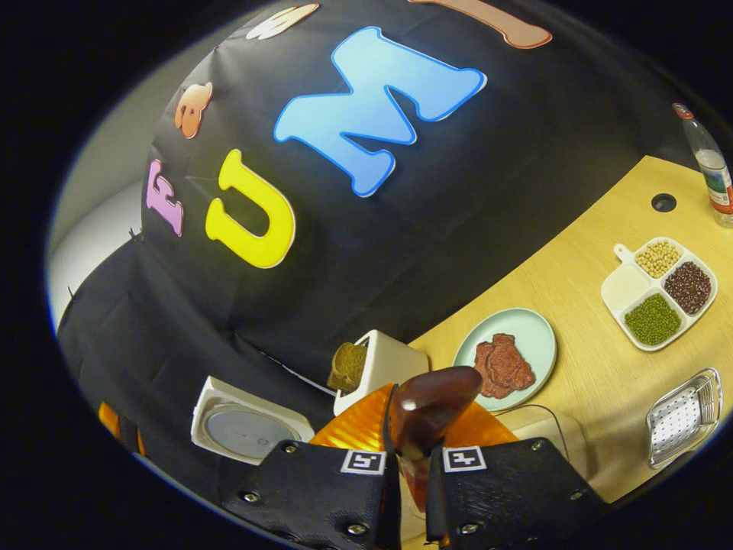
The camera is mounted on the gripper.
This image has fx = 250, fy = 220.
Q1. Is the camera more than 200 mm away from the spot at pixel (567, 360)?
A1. Yes.

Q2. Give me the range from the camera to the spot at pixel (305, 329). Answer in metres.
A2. Its depth is about 0.702 m.

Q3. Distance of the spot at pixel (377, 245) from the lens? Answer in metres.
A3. Depth: 0.484 m.

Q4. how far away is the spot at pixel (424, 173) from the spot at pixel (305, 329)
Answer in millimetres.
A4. Around 574 mm, point to point.

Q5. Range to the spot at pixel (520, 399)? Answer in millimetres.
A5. Close to 242 mm.

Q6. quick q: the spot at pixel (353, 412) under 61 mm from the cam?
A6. No.

